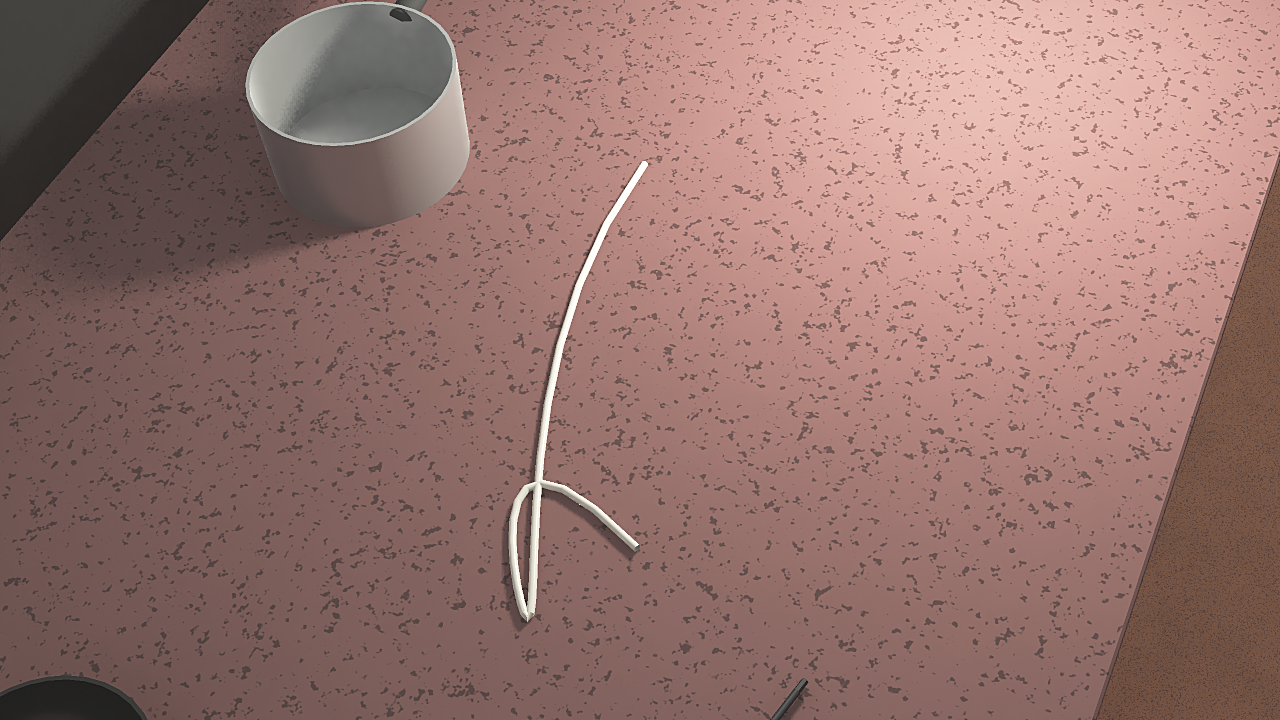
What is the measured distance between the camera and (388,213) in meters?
1.50

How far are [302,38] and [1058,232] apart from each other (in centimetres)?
63.7

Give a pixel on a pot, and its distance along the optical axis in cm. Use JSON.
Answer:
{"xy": [359, 98], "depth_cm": 160.5}

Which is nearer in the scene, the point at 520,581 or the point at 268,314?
the point at 520,581

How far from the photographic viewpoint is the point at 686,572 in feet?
4.21

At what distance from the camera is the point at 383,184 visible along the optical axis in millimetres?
1478

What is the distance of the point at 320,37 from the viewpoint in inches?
61.33

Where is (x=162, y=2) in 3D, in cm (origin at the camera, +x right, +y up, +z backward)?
(-47.1, 35.3, -183.6)

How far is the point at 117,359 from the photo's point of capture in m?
1.44

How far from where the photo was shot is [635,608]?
4.162 feet

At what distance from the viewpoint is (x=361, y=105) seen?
1.60 meters

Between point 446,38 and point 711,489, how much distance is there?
44.8cm

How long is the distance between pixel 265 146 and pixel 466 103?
7.40 inches

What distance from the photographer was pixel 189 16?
1.89m

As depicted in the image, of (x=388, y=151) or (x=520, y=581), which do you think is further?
(x=388, y=151)

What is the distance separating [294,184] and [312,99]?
126mm

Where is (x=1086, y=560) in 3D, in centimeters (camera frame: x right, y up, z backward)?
(30.4, -13.7, -126.8)

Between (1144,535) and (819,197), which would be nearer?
(1144,535)
